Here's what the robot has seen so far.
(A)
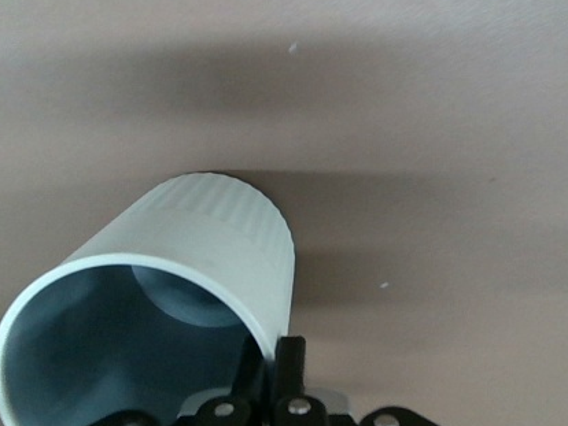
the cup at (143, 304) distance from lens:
9.3 inches
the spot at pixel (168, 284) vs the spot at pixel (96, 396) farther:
The spot at pixel (168, 284)
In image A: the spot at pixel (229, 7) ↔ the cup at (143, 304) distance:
5.2 inches
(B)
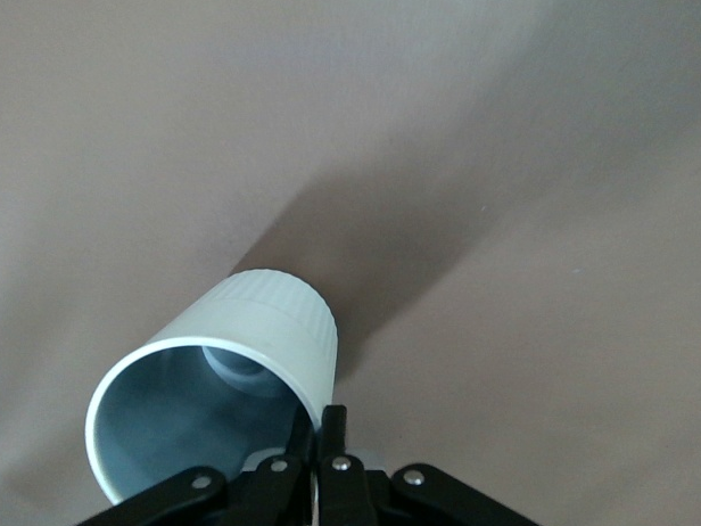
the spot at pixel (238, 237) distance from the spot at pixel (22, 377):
7.0 inches
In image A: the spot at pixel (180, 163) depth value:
9.3 inches
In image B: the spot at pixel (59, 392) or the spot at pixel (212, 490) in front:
The spot at pixel (212, 490)
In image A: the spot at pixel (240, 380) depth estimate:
5.5 inches
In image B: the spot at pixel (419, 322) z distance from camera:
9.4 inches
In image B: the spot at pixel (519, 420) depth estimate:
10.0 inches
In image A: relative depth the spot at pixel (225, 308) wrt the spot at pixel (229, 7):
1.3 inches
